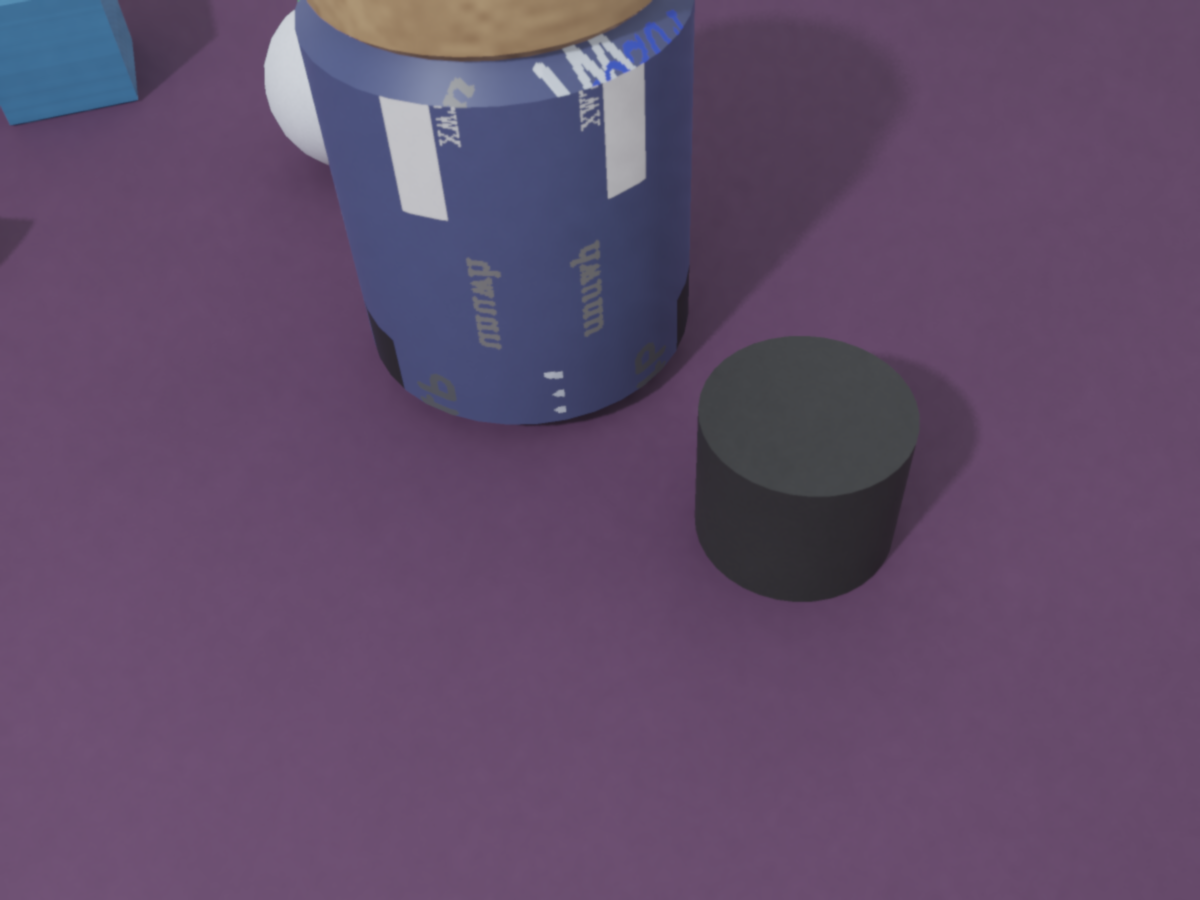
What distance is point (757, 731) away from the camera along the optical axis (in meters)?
0.197

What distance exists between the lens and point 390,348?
0.784 feet

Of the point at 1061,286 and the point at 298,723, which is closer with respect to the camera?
the point at 298,723

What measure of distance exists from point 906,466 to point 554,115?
0.268ft

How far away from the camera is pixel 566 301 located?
0.705ft

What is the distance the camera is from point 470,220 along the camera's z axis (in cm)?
19.9

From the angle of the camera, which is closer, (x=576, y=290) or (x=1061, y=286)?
(x=576, y=290)

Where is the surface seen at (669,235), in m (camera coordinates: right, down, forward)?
(0.013, -0.041, 0.223)

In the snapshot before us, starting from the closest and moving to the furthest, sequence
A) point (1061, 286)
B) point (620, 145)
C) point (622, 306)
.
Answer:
point (620, 145)
point (622, 306)
point (1061, 286)

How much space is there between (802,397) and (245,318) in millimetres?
136

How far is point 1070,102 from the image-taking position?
1.032 feet

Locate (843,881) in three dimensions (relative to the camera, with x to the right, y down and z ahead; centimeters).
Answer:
(3.7, 6.6, 18.0)

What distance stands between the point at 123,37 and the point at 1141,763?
317 mm

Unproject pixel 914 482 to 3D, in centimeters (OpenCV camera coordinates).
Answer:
(6.2, 0.6, 23.1)

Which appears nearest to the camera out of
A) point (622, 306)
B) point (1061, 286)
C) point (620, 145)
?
point (620, 145)

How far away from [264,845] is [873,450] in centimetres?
11.8

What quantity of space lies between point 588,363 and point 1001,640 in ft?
0.299

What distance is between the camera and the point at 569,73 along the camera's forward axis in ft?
0.603

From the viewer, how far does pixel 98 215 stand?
0.299 metres

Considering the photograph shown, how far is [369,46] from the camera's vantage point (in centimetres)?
18.6

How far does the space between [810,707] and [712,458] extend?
0.046m

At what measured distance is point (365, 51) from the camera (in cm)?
18.7

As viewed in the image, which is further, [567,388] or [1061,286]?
[1061,286]
